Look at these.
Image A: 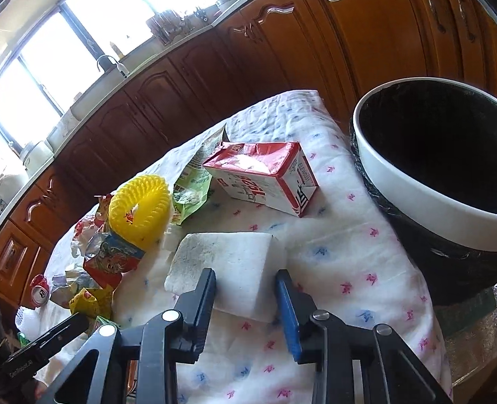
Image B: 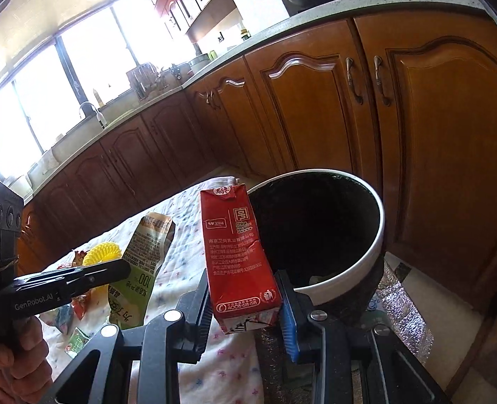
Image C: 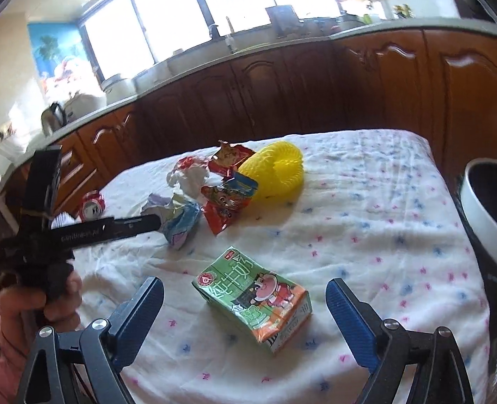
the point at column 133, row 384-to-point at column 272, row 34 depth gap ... 129.0 cm
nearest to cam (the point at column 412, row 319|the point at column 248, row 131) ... The point at column 412, row 319
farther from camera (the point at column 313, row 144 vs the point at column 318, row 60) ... The point at column 318, row 60
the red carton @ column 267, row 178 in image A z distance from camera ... 14.0 cm
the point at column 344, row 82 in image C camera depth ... 117.9 cm
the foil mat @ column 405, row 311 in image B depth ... 30.8 cm
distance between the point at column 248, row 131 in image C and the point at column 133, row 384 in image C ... 156.1 cm
